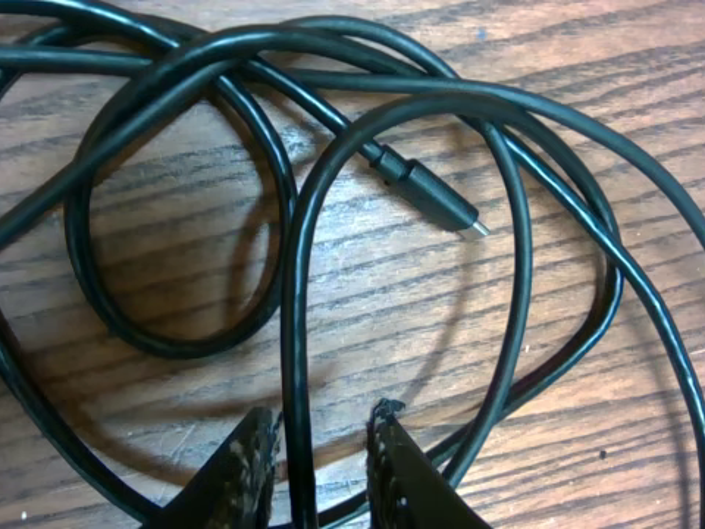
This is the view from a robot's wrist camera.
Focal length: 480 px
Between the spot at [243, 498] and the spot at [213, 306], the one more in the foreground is the spot at [243, 498].
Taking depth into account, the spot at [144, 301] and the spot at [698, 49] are 18 cm apart.
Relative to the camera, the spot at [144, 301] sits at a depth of 11 cm.
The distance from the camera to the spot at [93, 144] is 10 cm.
